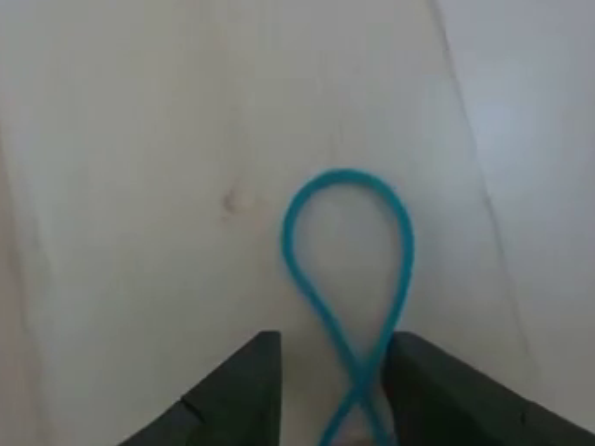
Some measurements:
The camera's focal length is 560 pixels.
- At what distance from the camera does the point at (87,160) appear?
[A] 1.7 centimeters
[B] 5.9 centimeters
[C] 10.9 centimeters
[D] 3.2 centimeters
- [C] 10.9 centimeters
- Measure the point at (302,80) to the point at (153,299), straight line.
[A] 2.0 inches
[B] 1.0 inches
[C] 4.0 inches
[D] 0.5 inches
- [A] 2.0 inches
